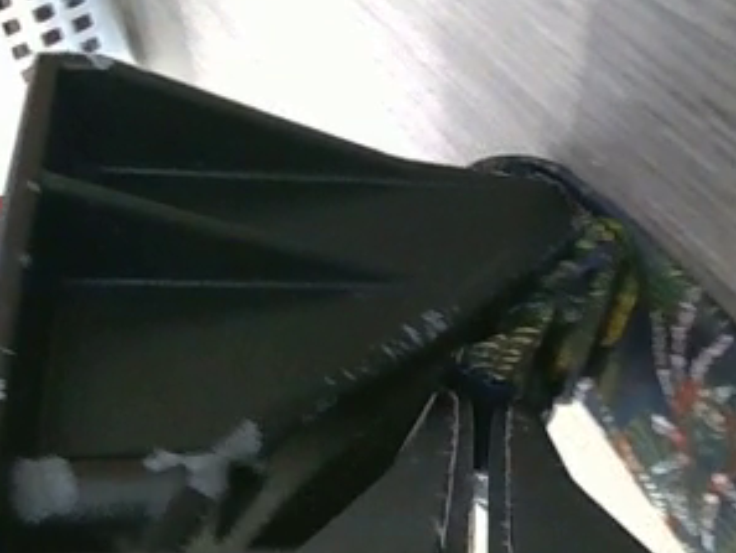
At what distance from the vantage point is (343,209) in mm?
142

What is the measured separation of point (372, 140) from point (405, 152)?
0.056ft

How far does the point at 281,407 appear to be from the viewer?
10.8 centimetres

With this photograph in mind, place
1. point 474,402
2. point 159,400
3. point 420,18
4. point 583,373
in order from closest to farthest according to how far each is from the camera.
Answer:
point 159,400
point 474,402
point 583,373
point 420,18

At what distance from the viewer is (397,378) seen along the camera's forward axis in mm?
126

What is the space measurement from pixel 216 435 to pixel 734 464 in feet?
0.243

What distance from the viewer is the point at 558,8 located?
14.3 cm

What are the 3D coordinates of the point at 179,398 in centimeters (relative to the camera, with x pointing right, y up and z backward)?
(-2.1, -1.4, -11.6)

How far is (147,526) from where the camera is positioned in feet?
0.313

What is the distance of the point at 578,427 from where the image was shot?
0.634 ft

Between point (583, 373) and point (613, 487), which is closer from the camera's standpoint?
point (583, 373)

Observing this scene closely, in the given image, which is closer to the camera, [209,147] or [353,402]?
[353,402]

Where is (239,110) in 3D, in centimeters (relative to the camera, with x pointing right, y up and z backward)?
(-1.8, 2.3, -14.1)

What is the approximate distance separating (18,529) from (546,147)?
103mm

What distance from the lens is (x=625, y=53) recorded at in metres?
0.133

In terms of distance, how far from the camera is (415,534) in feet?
0.293

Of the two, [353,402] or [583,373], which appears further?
[583,373]

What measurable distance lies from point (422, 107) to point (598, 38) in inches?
2.67

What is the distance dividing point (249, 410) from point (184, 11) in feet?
0.849

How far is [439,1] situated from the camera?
0.177 metres

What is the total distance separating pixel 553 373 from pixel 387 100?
9.0 centimetres

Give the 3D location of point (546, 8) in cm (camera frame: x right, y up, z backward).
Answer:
(2.7, 4.1, -14.6)

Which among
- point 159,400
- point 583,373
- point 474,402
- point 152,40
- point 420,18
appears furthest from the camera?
point 152,40
